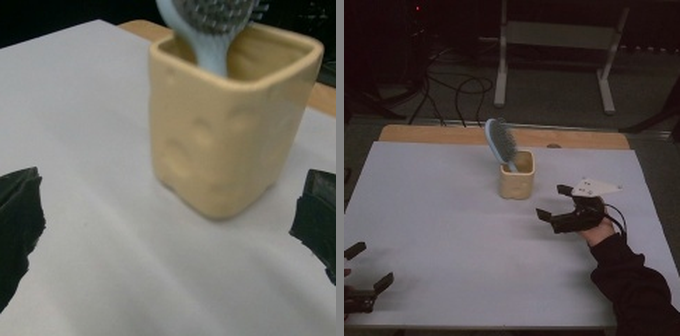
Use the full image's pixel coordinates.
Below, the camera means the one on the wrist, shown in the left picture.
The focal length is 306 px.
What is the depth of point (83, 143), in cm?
30.0
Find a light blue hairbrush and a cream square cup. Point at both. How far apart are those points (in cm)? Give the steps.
Light blue hairbrush: pixel (210, 24), depth ≈ 19.0 cm
Cream square cup: pixel (229, 115), depth ≈ 15.8 cm
Difference across the image ≈ 6.3 cm
Depth difference = 19.0 − 15.8 = 3.2 cm
Total distance = √(difference across the image² + depth difference²) = √(6.3² + 3.2²) = 7.1 cm
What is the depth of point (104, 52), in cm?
46.2
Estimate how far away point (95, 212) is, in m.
0.236
